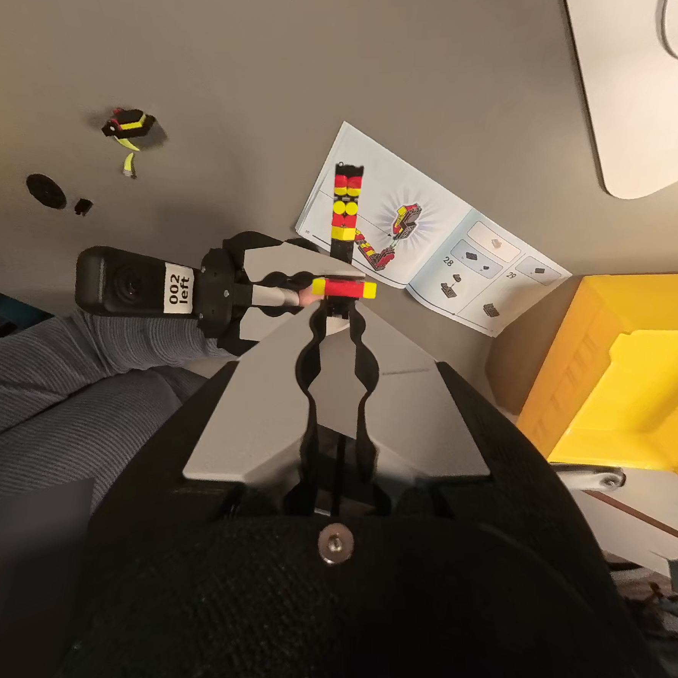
**What's the z-distance of point (677, 68) from the camera?
Options: 7.9 in | 11.2 in | 15.9 in | 22.5 in**
7.9 in

**From where the camera stands, is the striped column at (347, 210) or the grey table at (211, 64) closer?
Options: the striped column | the grey table**
the striped column

**Who's farther from the camera here, the open instruction booklet at (428, 250) or point (289, 353)?
Options: point (289, 353) | the open instruction booklet at (428, 250)**
the open instruction booklet at (428, 250)

**Is the yellow bin at (622, 380) more distant from the camera than 7 in?
Options: Yes | No**
Yes

**distance camera point (354, 11)
Options: 7.8 in | 16.2 in**
7.8 in

